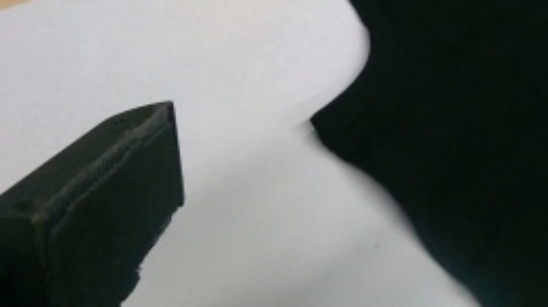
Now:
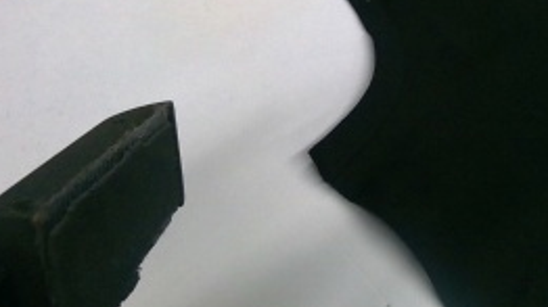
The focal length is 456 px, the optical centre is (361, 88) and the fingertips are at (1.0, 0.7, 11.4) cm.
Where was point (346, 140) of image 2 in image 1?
[343, 111]
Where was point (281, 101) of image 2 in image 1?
[286, 80]
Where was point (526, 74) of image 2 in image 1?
[505, 60]
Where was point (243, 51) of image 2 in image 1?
[254, 40]
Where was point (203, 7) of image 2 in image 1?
[220, 4]
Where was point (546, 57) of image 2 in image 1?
[525, 46]
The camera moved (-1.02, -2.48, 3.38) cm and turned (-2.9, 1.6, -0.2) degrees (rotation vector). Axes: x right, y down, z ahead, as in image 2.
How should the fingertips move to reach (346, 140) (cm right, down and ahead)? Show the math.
Match in image 1: (343, 111)
Lens distortion: small
Without the rotation = (343, 111) rotated by (2.9, -1.6, 0.2) degrees = (330, 88)
Parallax in y = 88 - 140 = -52 px
Pixels from centre = 88 - 88 = 0 px
Depth = (focal length * move down - pixels from centre * move ahead) / parallax = (456 * (-2.48) - 0 * 3.38) / (-52) = (-1130.88 - 0) / (-52) = -1130.88 / (-52) = 21.7 cm
Right of the camera = (x - centre x) * depth / focal length = (346 - 361) * 21.7 / 456 = -0.7 cm
Down from the camera = (y - centre y) * depth / focal length = (140 - 88) * 21.7 / 456 = 2.5 cm
From the fingertips = (right, down, depth) - fingertips = (-0.7, 2.5, 21.7) - (1.0, 0.7, 11.4) = (-1.7, 1.8, 10.3) cm
Would the fingertips close on that exact spot? no
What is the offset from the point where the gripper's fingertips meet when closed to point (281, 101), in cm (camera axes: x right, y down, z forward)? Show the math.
Match in image 1: (286, 80)
Lens distortion: small
Without the rotation = (286, 80) rotated by (2.9, -1.6, 0.2) degrees = (273, 56)
Parallax in y = 56 - 101 = -45 px
Pixels from centre = 56 - 88 = -32 px
Depth = (focal length * move down - pixels from centre * move ahead) / parallax = (456 * (-2.48) - (-32) * 3.38) / (-45) = (-1130.88 - (-108.16)) / (-45) = -1022.72 / (-45) = 22.7 cm
Right of the camera = (x - centre x) * depth / focal length = (281 - 361) * 22.7 / 456 = -4.0 cm
Down from the camera = (y - centre y) * depth / focal length = (101 - 88) * 22.7 / 456 = 0.6 cm
From the fingertips = (right, down, depth) - fingertips = (-4.0, 0.6, 22.7) - (1.0, 0.7, 11.4) = (-5.0, -0.1, 11.3) cm
Would the fingertips close on that exact spot? no
